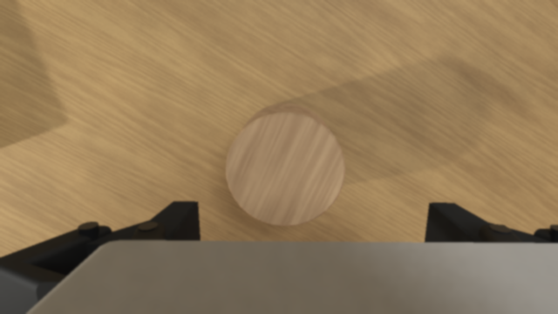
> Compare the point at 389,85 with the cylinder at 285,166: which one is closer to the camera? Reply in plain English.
Between the point at 389,85 and the cylinder at 285,166, the one closer to the camera is the cylinder at 285,166.
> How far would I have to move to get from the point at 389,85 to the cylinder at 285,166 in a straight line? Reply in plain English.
The 3D distance between the point at 389,85 and the cylinder at 285,166 comes to 76mm.
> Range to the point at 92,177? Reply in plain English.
The camera's distance to the point at 92,177 comes out to 188mm.
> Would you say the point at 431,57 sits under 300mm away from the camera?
Yes
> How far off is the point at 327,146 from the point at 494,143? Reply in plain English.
The straight-line distance between the point at 494,143 and the point at 327,146 is 107mm.
